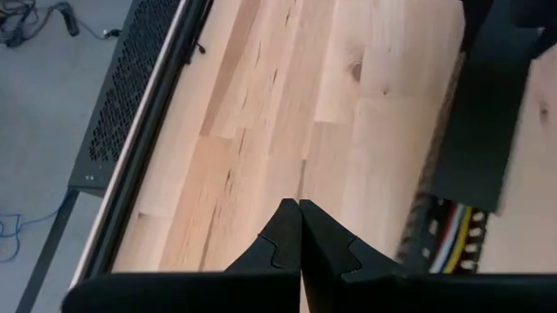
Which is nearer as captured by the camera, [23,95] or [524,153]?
[524,153]

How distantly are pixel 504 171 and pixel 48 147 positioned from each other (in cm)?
181.9

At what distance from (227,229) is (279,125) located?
12.8 cm

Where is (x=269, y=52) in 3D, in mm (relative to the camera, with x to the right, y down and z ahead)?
(-11, -132, 380)

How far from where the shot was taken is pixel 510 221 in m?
0.268

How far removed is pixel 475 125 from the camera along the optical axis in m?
0.230

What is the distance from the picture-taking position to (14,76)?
168.9cm

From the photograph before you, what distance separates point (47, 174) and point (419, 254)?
1.705 metres

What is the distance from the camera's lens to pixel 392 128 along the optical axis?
1.041 feet

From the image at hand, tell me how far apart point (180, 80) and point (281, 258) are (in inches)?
14.60

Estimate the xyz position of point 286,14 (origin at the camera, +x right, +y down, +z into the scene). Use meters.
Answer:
(0.010, -0.189, 0.398)

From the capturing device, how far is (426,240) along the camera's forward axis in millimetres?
213

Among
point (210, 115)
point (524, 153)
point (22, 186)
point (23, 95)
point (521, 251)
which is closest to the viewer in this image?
point (521, 251)

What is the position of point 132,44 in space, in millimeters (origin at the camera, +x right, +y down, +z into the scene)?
(-394, -303, 803)

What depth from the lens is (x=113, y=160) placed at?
67.8cm

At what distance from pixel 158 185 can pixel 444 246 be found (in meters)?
0.289

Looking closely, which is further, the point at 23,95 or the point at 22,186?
the point at 23,95

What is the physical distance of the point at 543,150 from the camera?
11.20 inches

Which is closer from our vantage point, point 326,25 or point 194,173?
point 194,173

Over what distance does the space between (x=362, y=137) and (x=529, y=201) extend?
161 millimetres

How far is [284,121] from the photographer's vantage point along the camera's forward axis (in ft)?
1.120

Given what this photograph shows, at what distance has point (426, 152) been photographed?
0.302 metres

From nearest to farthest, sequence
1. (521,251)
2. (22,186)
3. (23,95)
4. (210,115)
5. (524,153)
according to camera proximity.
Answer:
1. (521,251)
2. (524,153)
3. (210,115)
4. (22,186)
5. (23,95)
